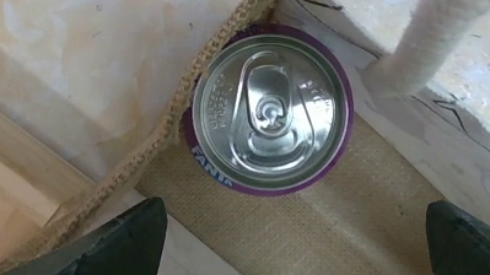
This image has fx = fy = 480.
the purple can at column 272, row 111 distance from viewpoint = 16.6 cm
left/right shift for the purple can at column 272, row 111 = 0.9 cm left
